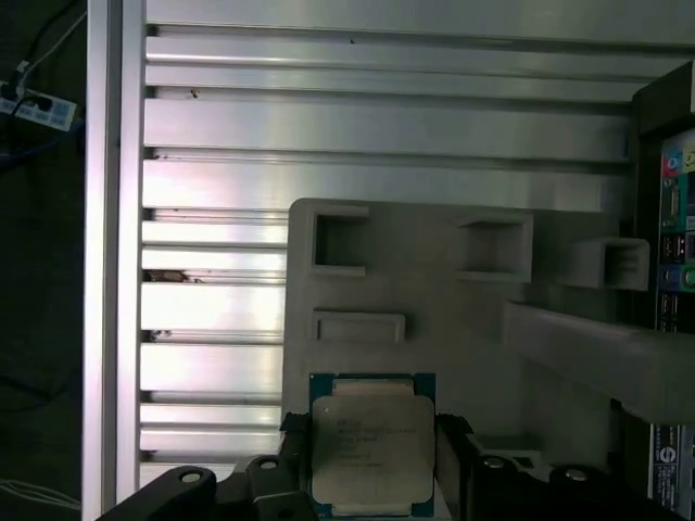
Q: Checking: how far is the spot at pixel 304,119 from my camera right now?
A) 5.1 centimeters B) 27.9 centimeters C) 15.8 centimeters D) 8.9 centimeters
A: B
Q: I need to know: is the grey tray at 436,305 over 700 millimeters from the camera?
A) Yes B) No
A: B
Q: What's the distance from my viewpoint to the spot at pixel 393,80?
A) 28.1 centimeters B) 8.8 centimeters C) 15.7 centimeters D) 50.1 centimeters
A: A
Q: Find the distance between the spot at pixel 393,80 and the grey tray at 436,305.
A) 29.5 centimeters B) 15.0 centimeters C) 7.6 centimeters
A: B
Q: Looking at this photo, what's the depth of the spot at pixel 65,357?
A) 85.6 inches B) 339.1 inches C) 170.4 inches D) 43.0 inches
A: D
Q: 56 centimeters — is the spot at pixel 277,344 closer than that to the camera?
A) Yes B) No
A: A
